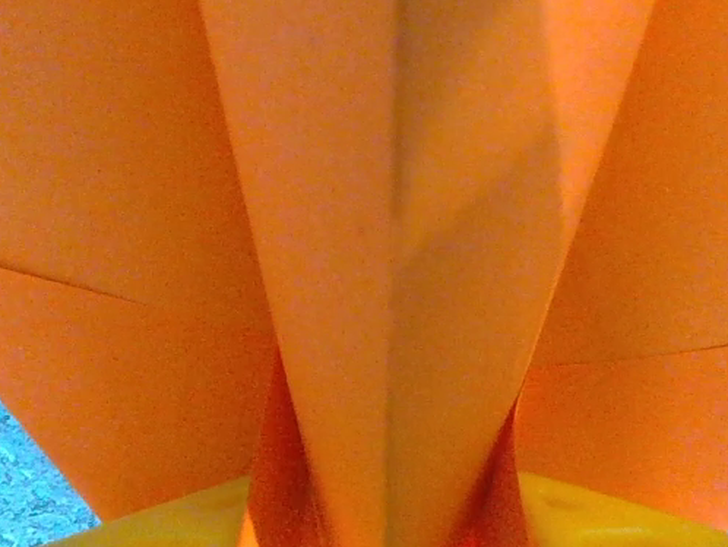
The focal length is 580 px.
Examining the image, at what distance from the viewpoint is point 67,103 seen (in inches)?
2.71

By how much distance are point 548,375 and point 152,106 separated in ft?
0.20

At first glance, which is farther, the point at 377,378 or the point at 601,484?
the point at 601,484

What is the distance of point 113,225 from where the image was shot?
0.245ft

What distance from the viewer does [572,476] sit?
7.9cm

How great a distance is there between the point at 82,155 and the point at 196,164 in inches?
0.55

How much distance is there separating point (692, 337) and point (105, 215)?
7.8 cm

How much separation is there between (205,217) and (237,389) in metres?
0.03

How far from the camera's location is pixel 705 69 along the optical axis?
62 mm

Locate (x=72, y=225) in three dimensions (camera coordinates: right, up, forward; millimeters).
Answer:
(-37, 6, 75)

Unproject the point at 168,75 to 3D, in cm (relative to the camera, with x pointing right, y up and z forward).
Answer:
(-2.3, 2.3, 6.8)

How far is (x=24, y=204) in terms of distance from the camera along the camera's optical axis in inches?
2.91

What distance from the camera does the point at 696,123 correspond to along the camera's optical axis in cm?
6.4

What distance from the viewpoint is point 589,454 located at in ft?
0.26

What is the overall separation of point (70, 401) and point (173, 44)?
5.0 cm

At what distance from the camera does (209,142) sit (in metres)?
0.07

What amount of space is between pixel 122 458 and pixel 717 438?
8.3 centimetres

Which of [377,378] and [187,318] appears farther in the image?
[187,318]

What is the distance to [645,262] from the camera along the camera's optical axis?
72 mm

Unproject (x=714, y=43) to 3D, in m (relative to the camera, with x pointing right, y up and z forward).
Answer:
(0.038, 0.025, 0.060)
